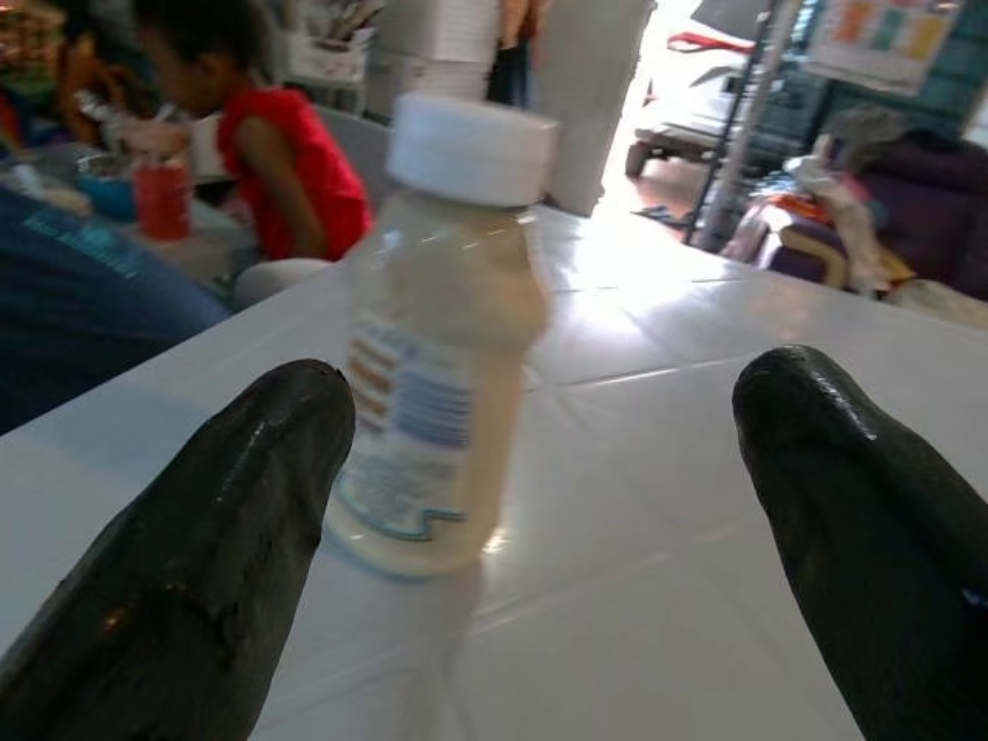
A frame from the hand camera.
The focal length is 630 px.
from the camera's view, the small child is, relative to the bottle, on the left.
from the camera's view, the white cap near (x=457, y=150) is, relative to the small child, on the right.
the bottle is the destination; in depth from the camera, the small child goes closer
Considering only the image's vertical axis, the way the bottle lies from the white cap near (x=457, y=150) is down.
the depth move for the small child to reach the white cap near (x=457, y=150), relative to the camera, is closer
Looking at the image, the small child is positioned relative to the bottle in this vertical direction: up.
